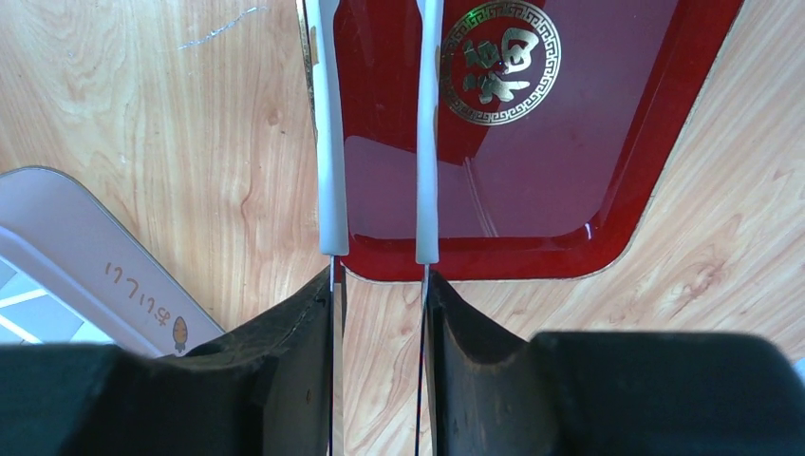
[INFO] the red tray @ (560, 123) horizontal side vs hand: right
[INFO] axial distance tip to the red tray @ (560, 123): 86 millimeters
